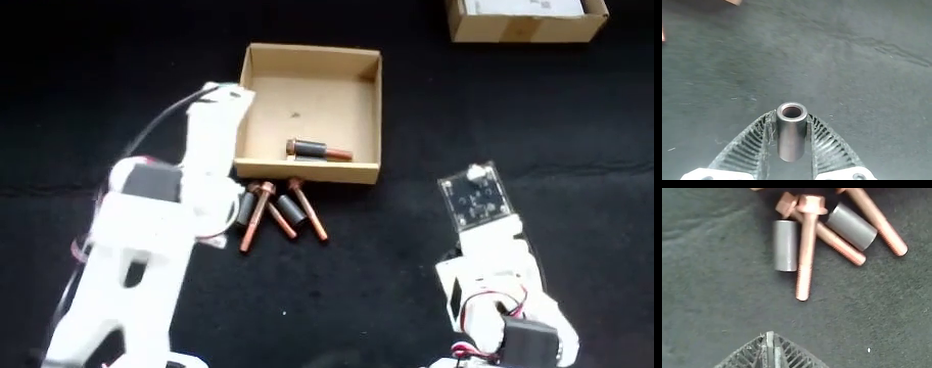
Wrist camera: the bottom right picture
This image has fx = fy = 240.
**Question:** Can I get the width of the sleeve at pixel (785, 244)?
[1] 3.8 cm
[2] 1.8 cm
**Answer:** 2

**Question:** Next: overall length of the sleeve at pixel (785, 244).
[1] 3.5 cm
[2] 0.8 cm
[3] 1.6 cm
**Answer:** 1

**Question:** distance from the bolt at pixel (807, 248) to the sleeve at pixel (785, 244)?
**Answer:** 1.5 cm.

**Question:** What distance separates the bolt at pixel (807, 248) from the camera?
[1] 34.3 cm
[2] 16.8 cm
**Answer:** 2

